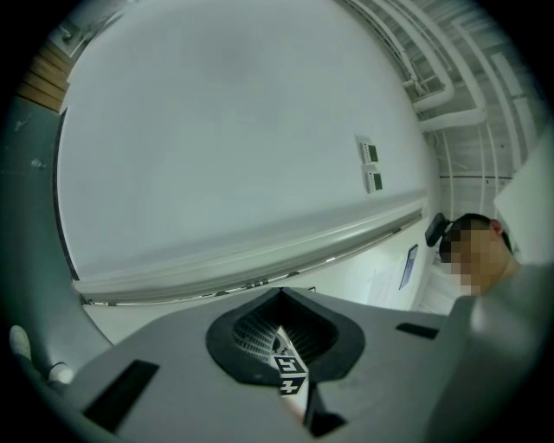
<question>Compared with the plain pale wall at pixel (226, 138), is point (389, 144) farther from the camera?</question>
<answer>Yes</answer>
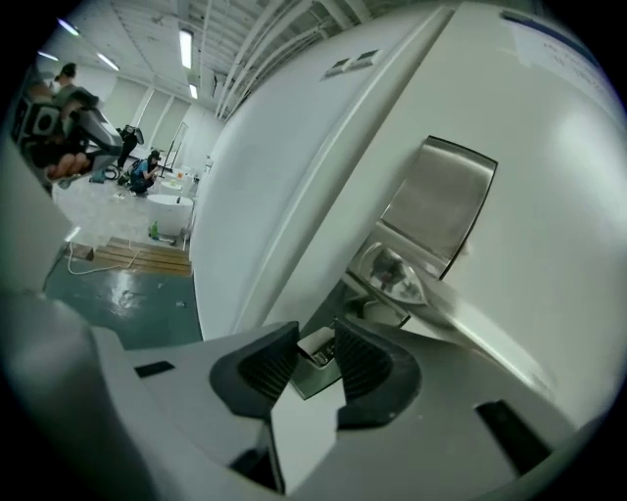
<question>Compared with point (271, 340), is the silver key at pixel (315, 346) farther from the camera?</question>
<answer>Yes</answer>
